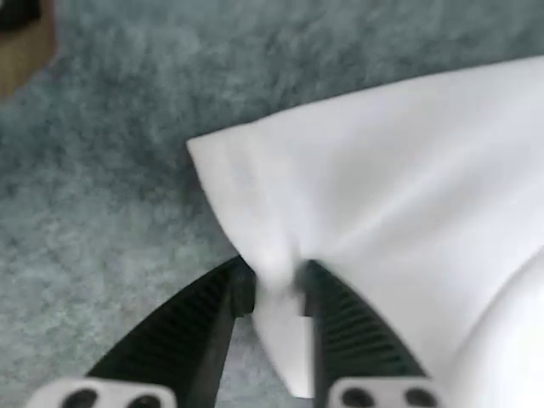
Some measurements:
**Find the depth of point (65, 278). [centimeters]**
12 cm

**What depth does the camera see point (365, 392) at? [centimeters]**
8 cm

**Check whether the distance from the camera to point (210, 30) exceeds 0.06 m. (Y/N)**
Y

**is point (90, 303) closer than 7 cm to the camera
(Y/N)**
N

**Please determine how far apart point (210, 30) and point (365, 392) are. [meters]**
0.09 m

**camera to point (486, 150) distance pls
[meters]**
0.12 m

